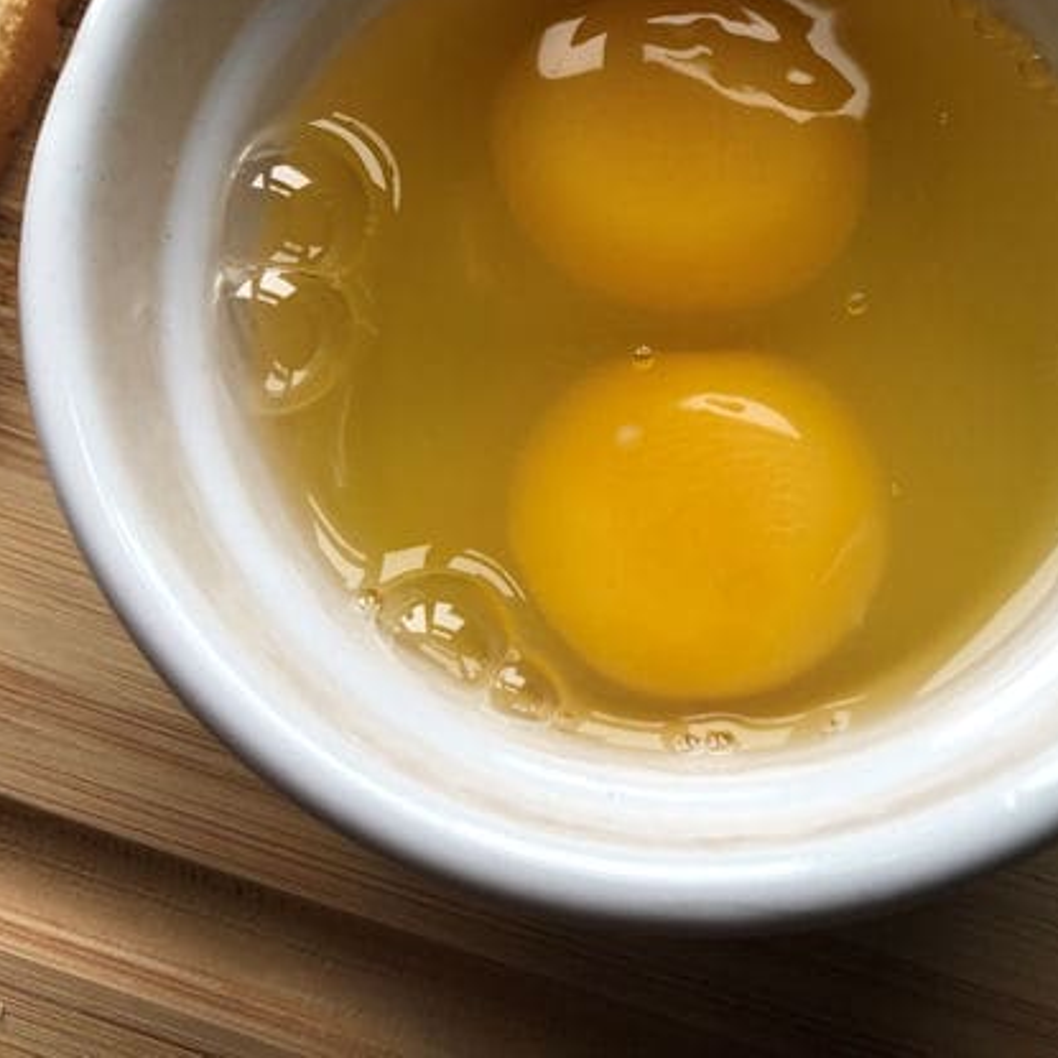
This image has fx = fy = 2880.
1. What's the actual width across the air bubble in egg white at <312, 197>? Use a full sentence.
A grasp on the air bubble in egg white at <312, 197> requires a jaw opening of about 1.7 cm.
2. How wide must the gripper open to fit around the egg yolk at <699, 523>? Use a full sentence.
To grasp the egg yolk at <699, 523>, the gripper must open about 3.3 cm.
